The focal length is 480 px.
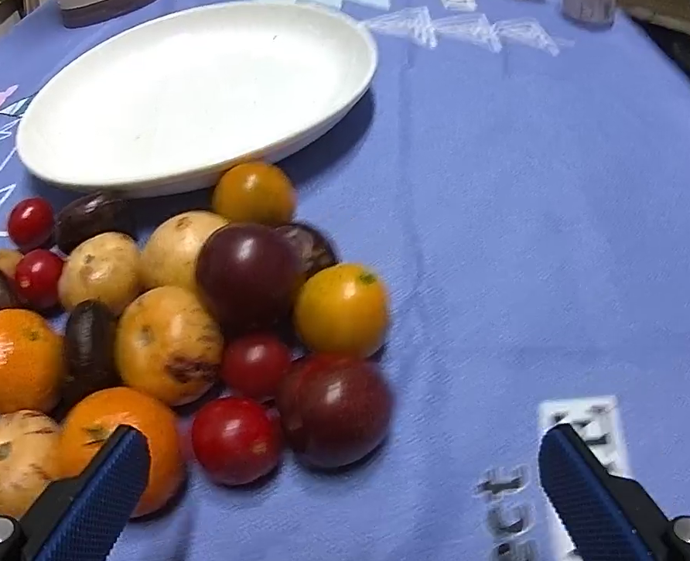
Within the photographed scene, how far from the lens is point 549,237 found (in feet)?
0.76

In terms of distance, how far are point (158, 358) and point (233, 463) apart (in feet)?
0.15

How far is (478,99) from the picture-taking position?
1.051ft

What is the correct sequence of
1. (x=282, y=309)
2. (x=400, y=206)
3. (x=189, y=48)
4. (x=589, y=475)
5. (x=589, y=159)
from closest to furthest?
(x=589, y=475) < (x=282, y=309) < (x=400, y=206) < (x=589, y=159) < (x=189, y=48)

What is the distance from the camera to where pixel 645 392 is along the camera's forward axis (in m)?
0.17

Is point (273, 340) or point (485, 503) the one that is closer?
point (485, 503)

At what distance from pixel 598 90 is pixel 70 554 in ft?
1.43

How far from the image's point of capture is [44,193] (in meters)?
0.27

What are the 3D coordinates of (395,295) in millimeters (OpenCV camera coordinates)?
(23, 7, 212)

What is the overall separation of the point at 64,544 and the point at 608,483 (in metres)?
0.10

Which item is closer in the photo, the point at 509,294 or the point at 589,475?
the point at 589,475

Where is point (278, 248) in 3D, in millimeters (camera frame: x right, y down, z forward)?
(-23, -11, 166)

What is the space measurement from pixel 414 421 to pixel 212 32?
370mm

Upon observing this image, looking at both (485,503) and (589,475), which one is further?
(485,503)

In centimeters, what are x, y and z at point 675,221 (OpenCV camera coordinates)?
(20.5, -3.8, 24.1)

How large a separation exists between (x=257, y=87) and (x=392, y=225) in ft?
0.54

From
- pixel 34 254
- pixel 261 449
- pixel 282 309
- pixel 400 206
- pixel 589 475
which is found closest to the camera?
pixel 589 475

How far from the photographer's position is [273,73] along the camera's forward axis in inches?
13.09

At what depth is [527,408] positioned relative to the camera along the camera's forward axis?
174mm

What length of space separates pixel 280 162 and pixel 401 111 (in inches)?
3.77

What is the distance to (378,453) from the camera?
0.540 ft

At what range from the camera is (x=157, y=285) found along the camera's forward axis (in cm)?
18.7

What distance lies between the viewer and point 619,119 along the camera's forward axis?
1.021ft
